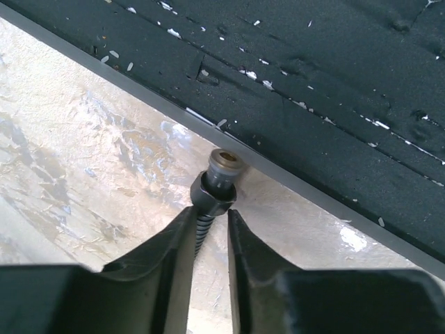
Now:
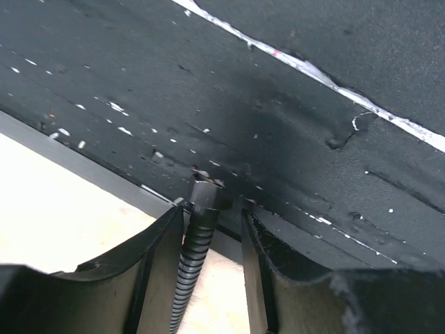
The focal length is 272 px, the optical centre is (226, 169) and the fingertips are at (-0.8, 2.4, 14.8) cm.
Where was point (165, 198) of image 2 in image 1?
[209, 121]
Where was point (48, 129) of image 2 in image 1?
[100, 52]
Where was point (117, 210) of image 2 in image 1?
[163, 131]
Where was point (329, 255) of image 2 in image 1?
[384, 167]
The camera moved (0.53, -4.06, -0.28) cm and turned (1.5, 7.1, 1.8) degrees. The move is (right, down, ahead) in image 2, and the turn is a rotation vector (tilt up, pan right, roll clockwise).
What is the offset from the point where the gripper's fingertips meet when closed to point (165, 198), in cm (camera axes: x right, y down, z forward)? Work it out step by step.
Match in image 1: (209, 121)
Lens distortion: small
Without the rotation = (209, 121) rotated by (-1.5, -7.1, -1.8) degrees = (173, 129)
Shift in y = 129 - 198 = -69 px
Pixels from centre = 129 - 169 = -40 px
Depth = (focal length · move down - pixels from centre · move ahead) / shift = (272 · (-4.06) - (-40) · (-0.28)) / (-69) = (-1104.32 - 11.2) / (-69) = -1115.52 / (-69) = 16.2 cm
Right of the camera = (x - centre x) · depth / focal length = (165 - 226) · 16.2 / 272 = -3.6 cm
Down from the camera = (y - centre y) · depth / focal length = (198 - 169) · 16.2 / 272 = 1.7 cm
Offset = (right, down, depth) - fingertips = (-3.6, 1.7, 16.2) - (-0.8, 2.4, 14.8) = (-2.8, -0.7, 1.4) cm
Between the fingers? maybe
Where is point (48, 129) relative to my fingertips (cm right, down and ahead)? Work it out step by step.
Match in image 1: (100, 52)
Lens distortion: small
Without the rotation = (100, 52) rotated by (-1.5, -7.1, -1.8) degrees = (54, 57)
Shift in y = 57 - 129 = -72 px
Pixels from centre = 57 - 169 = -112 px
Depth = (focal length · move down - pixels from centre · move ahead) / shift = (272 · (-4.06) - (-112) · (-0.28)) / (-72) = (-1104.32 - 31.36) / (-72) = -1135.68 / (-72) = 15.8 cm
Right of the camera ≈ -10.6 cm
Down from the camera ≈ -2.3 cm
Offset = (right, down, depth) - fingertips = (-10.6, -2.3, 15.8) - (-0.8, 2.4, 14.8) = (-9.8, -4.7, 1.0) cm
Between the fingers? no
